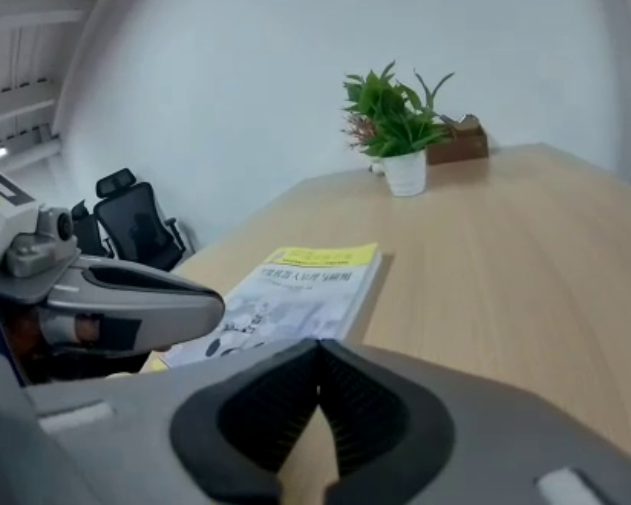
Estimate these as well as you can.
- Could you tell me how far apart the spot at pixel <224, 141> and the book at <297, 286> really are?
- approx. 45.4 inches
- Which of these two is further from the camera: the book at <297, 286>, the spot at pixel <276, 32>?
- the spot at pixel <276, 32>
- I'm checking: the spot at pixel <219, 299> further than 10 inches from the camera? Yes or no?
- no
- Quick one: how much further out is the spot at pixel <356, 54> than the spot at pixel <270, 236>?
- approx. 6.0 inches
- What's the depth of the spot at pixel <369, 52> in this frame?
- approx. 25.5 inches
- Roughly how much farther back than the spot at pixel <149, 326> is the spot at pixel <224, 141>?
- approx. 39.7 inches
